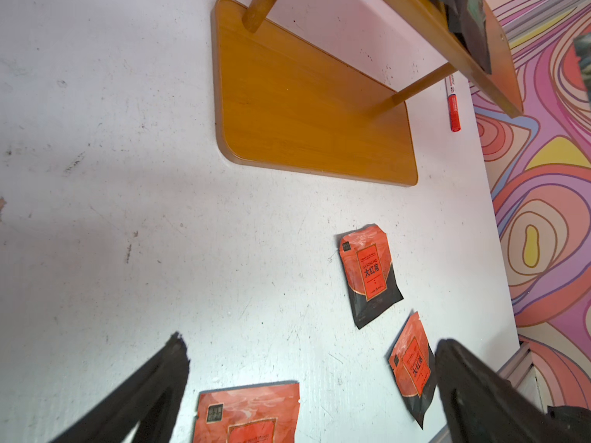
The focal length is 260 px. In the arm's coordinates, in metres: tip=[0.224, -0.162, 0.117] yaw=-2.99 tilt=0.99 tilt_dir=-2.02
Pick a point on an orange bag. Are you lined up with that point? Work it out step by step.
Orange bag: at (251, 414)
Where the gripper would land if it went straight down: (209, 326)
Offset right in the image ≈ 0.034 m
Offset up in the image ≈ -0.055 m
Image right, in the arm's axes = (cos(yaw), sin(yaw)) = (cos(-2.99), sin(-2.99)) = (-0.989, -0.151)
Image up, in the arm's axes = (-sin(yaw), cos(yaw)) = (0.151, -0.989)
Move = offset right · image right + offset up · image up = 0.034 · (-0.989, -0.151) + (-0.055) · (0.151, -0.989) = (-0.042, 0.049) m
New position = tip + move = (0.224, -0.162) + (-0.042, 0.049) = (0.182, -0.113) m
Length of the move = √((-0.042)² + 0.049²) = 0.065 m
Lined up (within 0.02 m)? 0.065 ≥ 0.02, so no
